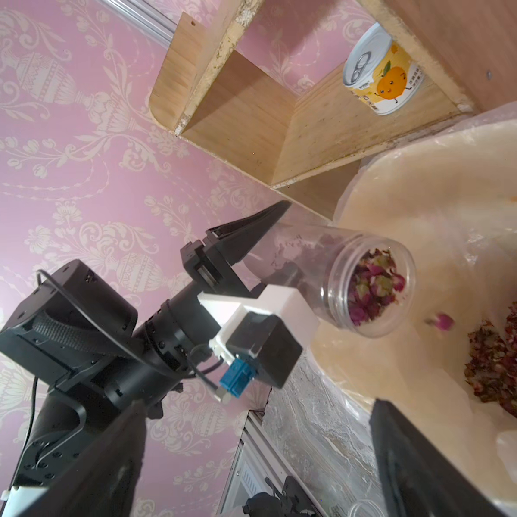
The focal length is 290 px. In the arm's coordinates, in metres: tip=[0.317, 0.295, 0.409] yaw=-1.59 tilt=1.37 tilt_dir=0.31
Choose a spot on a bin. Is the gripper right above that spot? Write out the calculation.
Bin: at (468, 188)
Where the gripper would land: (477, 462)
Offset right in the picture ≈ 0.055 m (as if seen from straight overhead; perspective puts the point's pixel left of the landing spot)
Offset up in the picture ≈ 0.200 m
Picture right, in the arm's axes = (cos(yaw), sin(yaw)) = (cos(-1.59), sin(-1.59)) = (-0.019, -1.000)
Picture up, in the arm's axes = (-sin(yaw), cos(yaw)) = (1.000, -0.019)
Move = offset right * picture right + offset up * picture up = 0.055 * (-0.019, -1.000) + 0.200 * (1.000, -0.019) = (0.199, -0.059) m
New position = tip + move = (0.317, 0.295) + (0.199, -0.059) = (0.516, 0.236) m
Length of the move = sqrt(0.199^2 + (-0.059)^2) = 0.208 m
Lined up (within 0.02 m)? 0.208 >= 0.02, so no
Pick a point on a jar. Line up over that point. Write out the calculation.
Jar: at (356, 286)
Where the gripper would land: (477, 462)
Offset right in the picture ≈ 0.010 m (as if seen from straight overhead; perspective puts the point's pixel left of the landing spot)
Offset up in the picture ≈ 0.065 m
Picture right, in the arm's axes = (cos(yaw), sin(yaw)) = (cos(-1.59), sin(-1.59)) = (-0.019, -1.000)
Picture up, in the arm's axes = (-sin(yaw), cos(yaw)) = (1.000, -0.019)
Move = offset right * picture right + offset up * picture up = 0.010 * (-0.019, -1.000) + 0.065 * (1.000, -0.019) = (0.065, -0.011) m
New position = tip + move = (0.317, 0.295) + (0.065, -0.011) = (0.382, 0.284) m
Length of the move = sqrt(0.065^2 + (-0.011)^2) = 0.066 m
Lined up before the move (within 0.02 m)? 0.066 >= 0.02, so no
